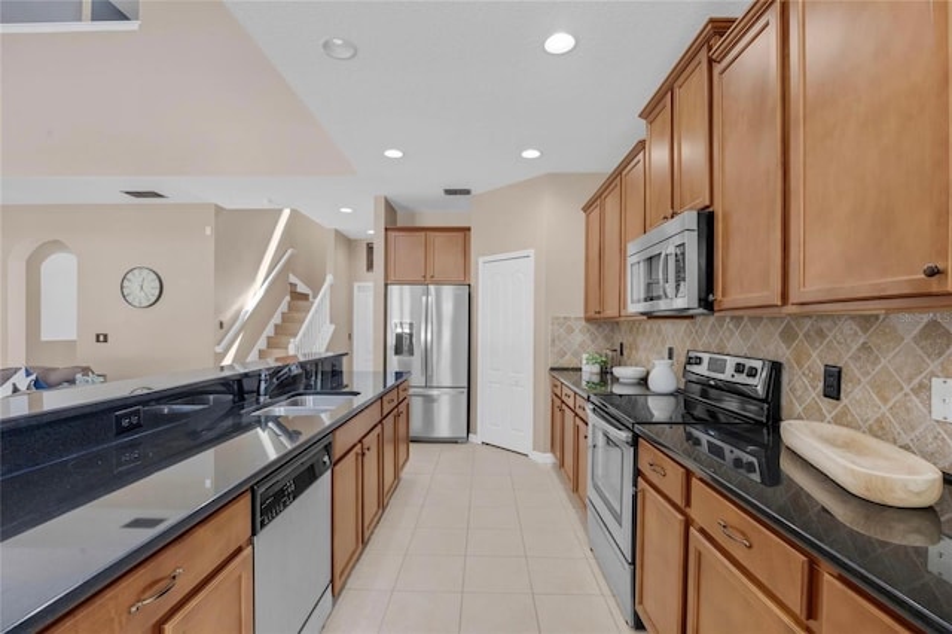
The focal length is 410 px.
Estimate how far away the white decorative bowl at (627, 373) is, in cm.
308.2
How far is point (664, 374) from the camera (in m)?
2.502
